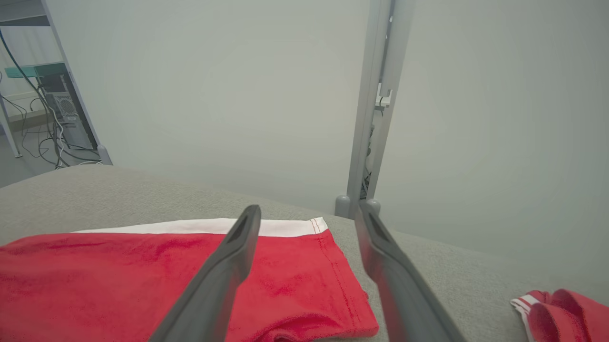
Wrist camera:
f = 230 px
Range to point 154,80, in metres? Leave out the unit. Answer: 0.663
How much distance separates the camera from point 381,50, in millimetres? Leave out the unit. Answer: 447
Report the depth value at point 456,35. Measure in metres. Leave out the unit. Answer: 0.394
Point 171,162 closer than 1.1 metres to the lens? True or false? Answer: true
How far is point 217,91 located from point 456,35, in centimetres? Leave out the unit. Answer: 53.6
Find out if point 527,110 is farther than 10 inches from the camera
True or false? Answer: true
